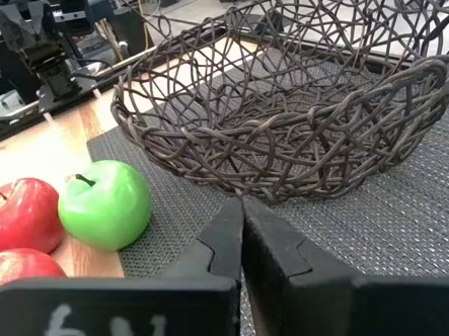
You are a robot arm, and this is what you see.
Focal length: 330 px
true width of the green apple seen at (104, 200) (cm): 7.5
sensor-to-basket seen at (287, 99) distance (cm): 39.7
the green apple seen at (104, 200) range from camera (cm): 27.0
